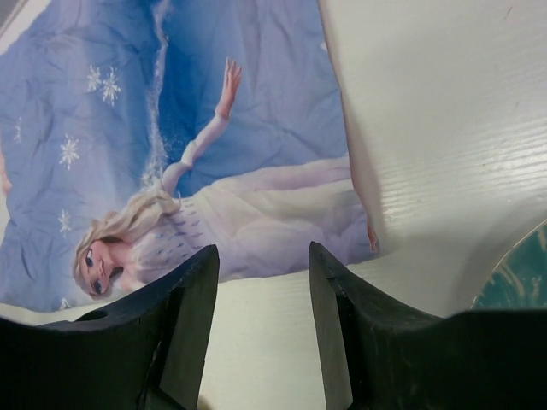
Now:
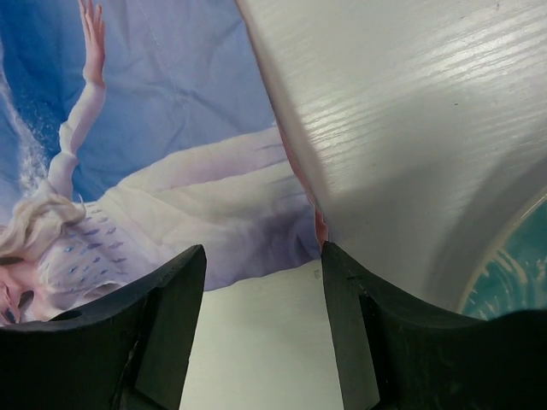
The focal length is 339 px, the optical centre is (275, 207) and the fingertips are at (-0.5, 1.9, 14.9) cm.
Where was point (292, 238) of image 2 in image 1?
[345, 238]
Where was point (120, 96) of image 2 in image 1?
[237, 127]
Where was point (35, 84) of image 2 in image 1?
[179, 112]
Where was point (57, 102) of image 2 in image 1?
[191, 125]
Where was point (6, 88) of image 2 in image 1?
[156, 112]
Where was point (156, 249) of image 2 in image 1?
[229, 240]
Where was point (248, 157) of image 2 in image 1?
[322, 175]
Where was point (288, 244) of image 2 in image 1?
[341, 243]
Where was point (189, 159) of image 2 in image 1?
[276, 172]
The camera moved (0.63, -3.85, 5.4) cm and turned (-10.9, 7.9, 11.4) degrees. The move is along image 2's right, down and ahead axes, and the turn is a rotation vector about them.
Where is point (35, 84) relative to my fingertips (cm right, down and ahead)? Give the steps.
Same point in image 1: (179, 112)
Lens distortion: small
Corrected for the turn = (179, 112) rotated by (10.9, -7.9, -11.4) degrees = (91, 60)
Shift in x = 91 - 35 = 56 px
Pixels from centre = 91 - 275 = -184 px
Depth = (focal length × move right - pixels from centre × move ahead) / shift = (339 × 0.63 - (-184) × 5.4) / 56 = (213.57 - (-993.6)) / 56 = 1207.17 / 56 = 21.6 cm
Right of the camera ≈ -15.5 cm
Down from the camera ≈ -7.9 cm
Offset = (right, down, depth) - fingertips = (-15.5, -7.9, 21.6) - (-0.5, 1.9, 14.9) = (-15.0, -9.8, 6.7) cm
Would closing now pinch that exact spot? no
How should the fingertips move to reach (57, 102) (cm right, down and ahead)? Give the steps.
Same point in image 1: (191, 125)
Lens distortion: small
Corrected for the turn = (191, 125) rotated by (10.9, -7.9, -11.4) degrees = (109, 73)
Shift in x = 109 - 57 = 52 px
Pixels from centre = 109 - 275 = -166 px
Depth = (focal length × move right - pixels from centre × move ahead) / shift = (339 × 0.63 - (-166) × 5.4) / 52 = (213.57 - (-896.4)) / 52 = 1109.97 / 52 = 21.3 cm
Right of the camera ≈ -13.9 cm
Down from the camera ≈ -6.7 cm
Offset = (right, down, depth) - fingertips = (-13.9, -6.7, 21.3) - (-0.5, 1.9, 14.9) = (-13.4, -8.6, 6.4) cm
Would closing now pinch that exact spot? no
